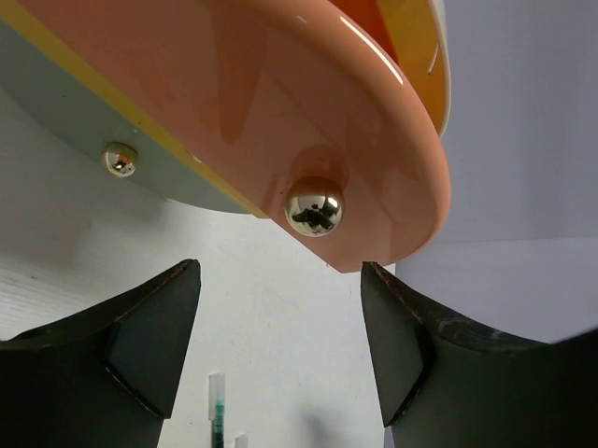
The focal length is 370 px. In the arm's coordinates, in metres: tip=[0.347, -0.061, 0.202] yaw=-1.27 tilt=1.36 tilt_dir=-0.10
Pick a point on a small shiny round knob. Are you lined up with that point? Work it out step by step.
Small shiny round knob: at (313, 208)
Spot straight below the gripper: (33, 284)
Error right in the picture: about -0.012 m (measured in the arm's xy plane; from this camera angle, the point appears right of the landing spot)
Error up in the picture: about 0.019 m
Picture right, in the arm's axes = (cos(yaw), sin(yaw)) = (cos(-1.27), sin(-1.27)) = (0.296, -0.955)
Picture up, in the arm's axes = (-sin(yaw), cos(yaw)) = (0.955, 0.296)
Move = error right * picture right + error up * picture up = -0.012 * (0.296, -0.955) + 0.019 * (0.955, 0.296) = (0.015, 0.017) m
Target = tip + move = (0.347, -0.061) + (0.015, 0.017) = (0.362, -0.044) m
Length of the move = sqrt(0.015^2 + 0.017^2) = 0.023 m
Lined up (within 0.02 m)? 0.023 >= 0.02, so no
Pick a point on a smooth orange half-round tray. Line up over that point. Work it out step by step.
Smooth orange half-round tray: at (364, 112)
Spot straight below the gripper: (33, 284)
Error right in the picture: about -0.034 m (measured in the arm's xy plane; from this camera angle, the point appears right of the landing spot)
Error up in the picture: about 0.039 m
Picture right, in the arm's axes = (cos(yaw), sin(yaw)) = (cos(-1.27), sin(-1.27)) = (0.296, -0.955)
Picture up, in the arm's axes = (-sin(yaw), cos(yaw)) = (0.955, 0.296)
Move = error right * picture right + error up * picture up = -0.034 * (0.296, -0.955) + 0.039 * (0.955, 0.296) = (0.027, 0.044) m
Target = tip + move = (0.347, -0.061) + (0.027, 0.044) = (0.374, -0.017) m
Length of the move = sqrt(0.027^2 + 0.044^2) = 0.052 m
Lined up before the move (within 0.02 m)? 0.052 >= 0.02, so no
